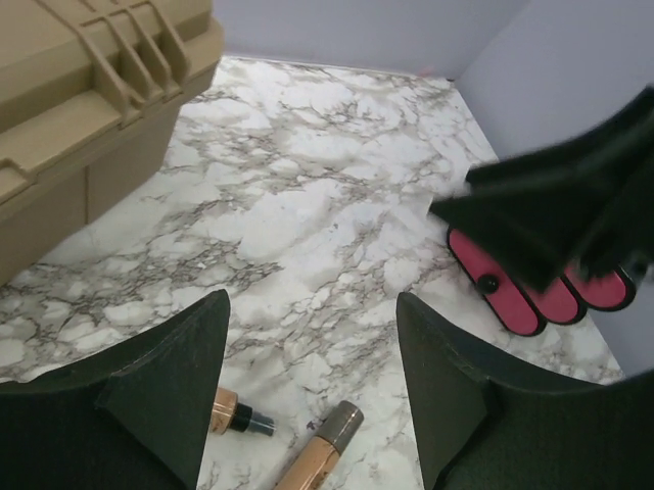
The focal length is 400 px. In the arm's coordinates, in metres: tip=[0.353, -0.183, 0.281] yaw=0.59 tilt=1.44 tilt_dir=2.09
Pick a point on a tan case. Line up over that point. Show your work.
Tan case: at (82, 102)
Spot straight below the gripper: (184, 411)
Gap right in the image ~ -0.114 m
Gap up in the image ~ 0.128 m
Image right, in the arm's axes = (cos(yaw), sin(yaw)) = (cos(0.59), sin(0.59)) = (0.831, 0.556)
Image up, in the arm's axes = (-sin(yaw), cos(yaw)) = (-0.556, 0.831)
Move = gap right * image right + gap up * image up = -0.114 * (0.831, 0.556) + 0.128 * (-0.556, 0.831) = (-0.166, 0.043) m
Target = tip + move = (0.353, -0.183) + (-0.166, 0.043) = (0.187, -0.140) m
Distance to move = sqrt((-0.166)**2 + 0.043**2) = 0.171 m
Lined up to begin with (within 0.02 m)? 0.171 >= 0.02, so no
